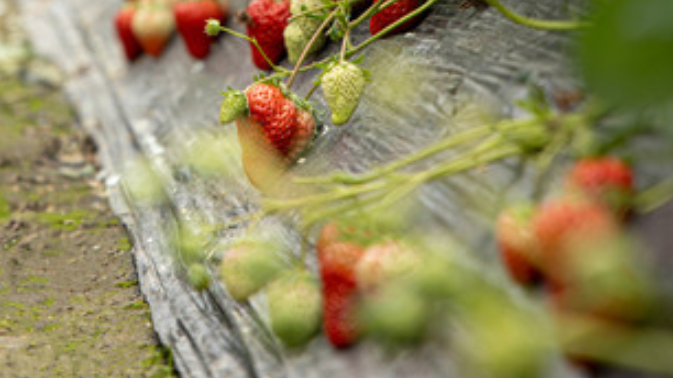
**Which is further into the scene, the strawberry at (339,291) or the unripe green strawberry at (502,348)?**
the strawberry

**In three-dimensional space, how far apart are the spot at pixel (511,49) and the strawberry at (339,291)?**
around 145 mm

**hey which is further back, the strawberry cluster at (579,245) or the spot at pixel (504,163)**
the spot at pixel (504,163)

